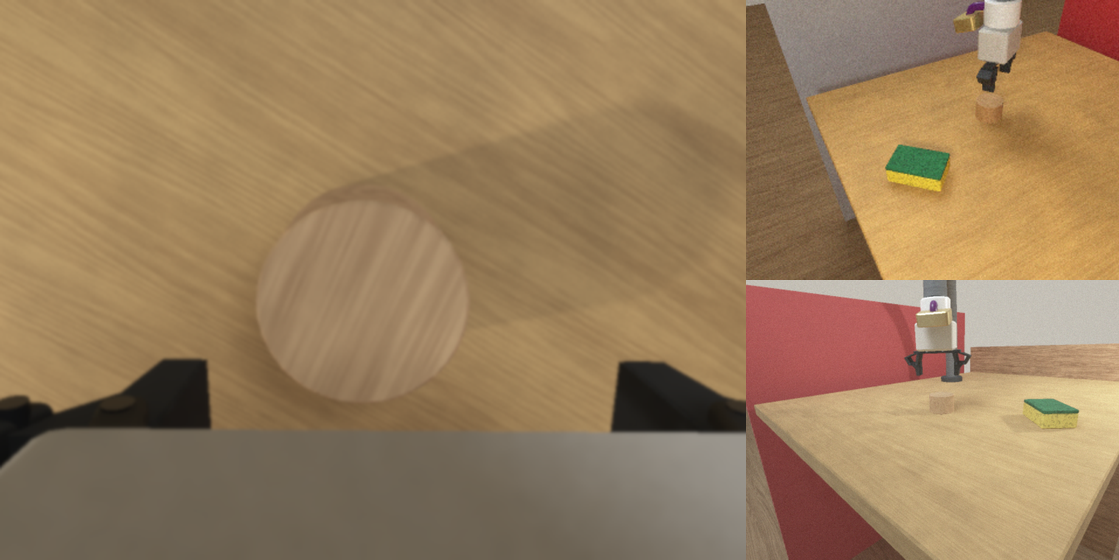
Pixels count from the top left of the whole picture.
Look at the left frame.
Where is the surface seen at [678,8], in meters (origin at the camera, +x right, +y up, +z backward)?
(0.086, 0.077, -0.162)

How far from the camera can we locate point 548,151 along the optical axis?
17.2cm

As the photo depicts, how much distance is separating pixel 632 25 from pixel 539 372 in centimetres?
10.9

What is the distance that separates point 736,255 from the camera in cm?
18.2

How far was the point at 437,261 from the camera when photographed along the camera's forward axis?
0.141 meters

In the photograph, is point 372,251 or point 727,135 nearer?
point 372,251

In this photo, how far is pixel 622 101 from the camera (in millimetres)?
169

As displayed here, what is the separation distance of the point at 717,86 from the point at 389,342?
0.123 metres

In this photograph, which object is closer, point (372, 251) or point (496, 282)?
point (372, 251)

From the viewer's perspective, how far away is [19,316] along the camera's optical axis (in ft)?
0.603

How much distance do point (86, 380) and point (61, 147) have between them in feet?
0.258

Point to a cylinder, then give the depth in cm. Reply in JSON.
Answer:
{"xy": [363, 296], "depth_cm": 14.3}

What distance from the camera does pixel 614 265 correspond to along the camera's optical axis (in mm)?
182

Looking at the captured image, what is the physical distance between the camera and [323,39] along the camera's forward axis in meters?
0.163

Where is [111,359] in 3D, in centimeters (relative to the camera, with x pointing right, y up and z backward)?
(-9.0, -2.7, -18.9)

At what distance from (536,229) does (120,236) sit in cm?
13.3

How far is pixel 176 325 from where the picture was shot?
0.186m
